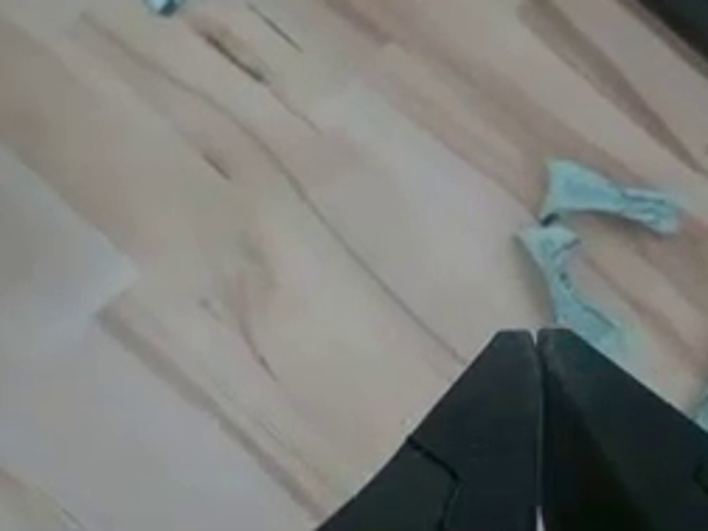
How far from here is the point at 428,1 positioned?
35.9cm

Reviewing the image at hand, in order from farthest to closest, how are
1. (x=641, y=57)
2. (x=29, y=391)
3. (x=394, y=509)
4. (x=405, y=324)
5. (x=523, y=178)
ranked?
(x=641, y=57) > (x=523, y=178) > (x=405, y=324) > (x=29, y=391) > (x=394, y=509)

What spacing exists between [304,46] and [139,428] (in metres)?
0.150

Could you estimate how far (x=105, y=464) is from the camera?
291 mm

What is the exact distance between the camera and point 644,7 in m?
0.375

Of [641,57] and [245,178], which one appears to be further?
[641,57]

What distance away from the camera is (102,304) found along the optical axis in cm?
30.5

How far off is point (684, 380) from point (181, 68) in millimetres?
217

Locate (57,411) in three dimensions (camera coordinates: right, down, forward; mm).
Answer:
(-90, 44, 294)

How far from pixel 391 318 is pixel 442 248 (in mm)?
33

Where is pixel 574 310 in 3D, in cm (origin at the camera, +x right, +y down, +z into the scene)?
(8.0, 1.6, 32.4)

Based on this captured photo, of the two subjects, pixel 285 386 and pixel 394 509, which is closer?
pixel 394 509

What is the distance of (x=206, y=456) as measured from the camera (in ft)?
0.971

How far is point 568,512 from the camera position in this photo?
85 millimetres

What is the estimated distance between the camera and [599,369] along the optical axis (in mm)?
92

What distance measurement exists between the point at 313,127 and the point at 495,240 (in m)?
0.079

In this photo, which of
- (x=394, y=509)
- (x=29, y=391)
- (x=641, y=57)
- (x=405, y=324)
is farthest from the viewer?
(x=641, y=57)

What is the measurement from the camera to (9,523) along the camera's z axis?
283 mm

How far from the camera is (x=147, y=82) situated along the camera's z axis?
0.330 m

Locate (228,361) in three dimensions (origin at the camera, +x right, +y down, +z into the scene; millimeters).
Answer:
(-40, 31, 306)

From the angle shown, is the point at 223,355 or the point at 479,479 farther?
the point at 223,355

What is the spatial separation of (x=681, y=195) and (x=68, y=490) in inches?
9.60

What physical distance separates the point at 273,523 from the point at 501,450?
23.2 centimetres
